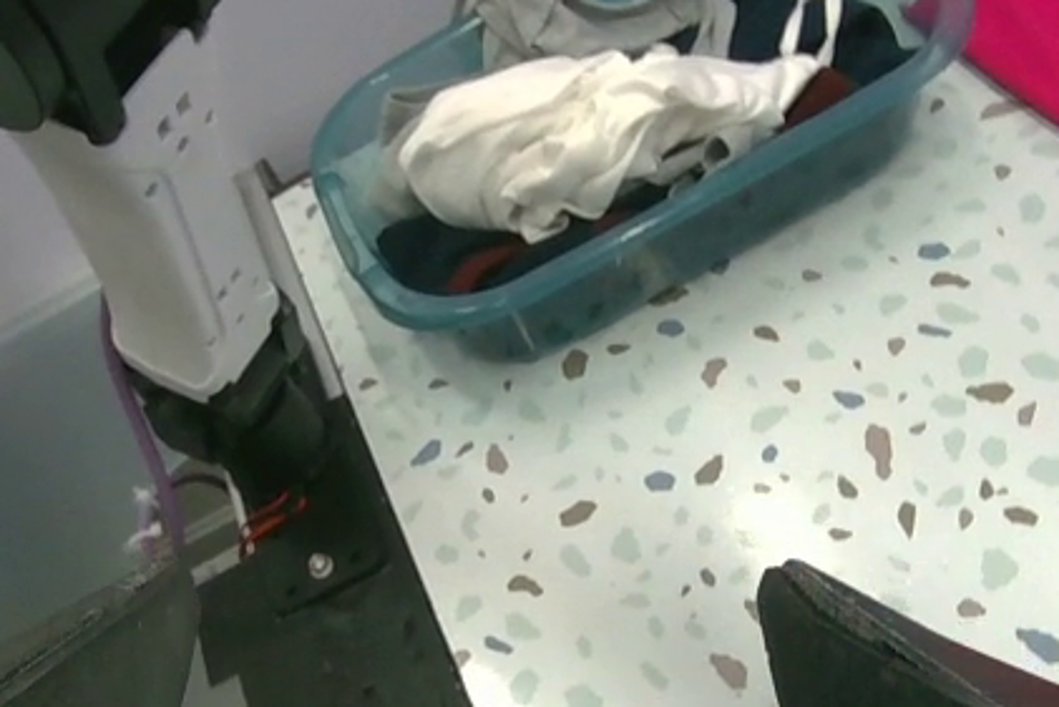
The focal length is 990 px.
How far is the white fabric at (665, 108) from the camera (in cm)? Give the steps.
True size ≈ 22.6 cm
Endpoints: (411, 189), (817, 60)
Size in the image = √((817 - 411)² + (189 - 60)²) = 426 px
Distance from the camera = focal length · true size / size in the image = 990 · 22.6 / 426 = 52.5 cm
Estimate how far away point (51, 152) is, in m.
0.319
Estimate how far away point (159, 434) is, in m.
0.511
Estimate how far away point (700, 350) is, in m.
0.550
